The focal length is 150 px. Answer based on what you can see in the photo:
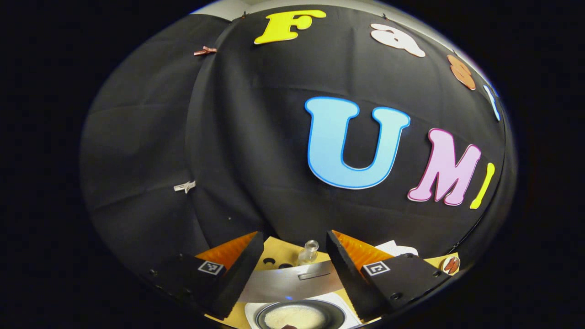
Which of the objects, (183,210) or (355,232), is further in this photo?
(183,210)

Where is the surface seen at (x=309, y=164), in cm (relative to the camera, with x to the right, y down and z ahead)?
(5.0, -1.3, 46.1)

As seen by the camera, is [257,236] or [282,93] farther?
[282,93]

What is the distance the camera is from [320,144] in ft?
1.440

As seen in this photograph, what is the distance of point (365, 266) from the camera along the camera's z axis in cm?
6.5

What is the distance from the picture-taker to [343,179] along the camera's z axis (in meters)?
0.439

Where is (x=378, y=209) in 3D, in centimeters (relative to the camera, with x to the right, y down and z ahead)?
(29.1, 16.2, 42.2)

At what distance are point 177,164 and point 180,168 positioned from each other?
0.027 meters

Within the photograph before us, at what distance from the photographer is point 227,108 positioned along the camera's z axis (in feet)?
1.544

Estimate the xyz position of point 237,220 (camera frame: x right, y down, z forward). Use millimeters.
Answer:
(-267, 281, 617)

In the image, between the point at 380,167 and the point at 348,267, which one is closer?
the point at 348,267

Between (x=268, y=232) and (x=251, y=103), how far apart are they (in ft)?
1.992

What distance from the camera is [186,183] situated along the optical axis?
0.528 m

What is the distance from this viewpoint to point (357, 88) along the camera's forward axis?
35.2cm

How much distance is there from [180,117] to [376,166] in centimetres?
76.5

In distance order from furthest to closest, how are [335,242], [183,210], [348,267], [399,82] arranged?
[183,210]
[399,82]
[335,242]
[348,267]

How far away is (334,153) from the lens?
17.01 inches

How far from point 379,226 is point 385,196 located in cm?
14.3

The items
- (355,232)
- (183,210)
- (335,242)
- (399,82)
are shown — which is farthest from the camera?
(183,210)

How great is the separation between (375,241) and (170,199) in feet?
2.910

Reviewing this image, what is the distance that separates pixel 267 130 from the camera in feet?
1.567

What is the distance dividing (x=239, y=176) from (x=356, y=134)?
449mm

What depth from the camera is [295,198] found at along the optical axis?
50.2 cm
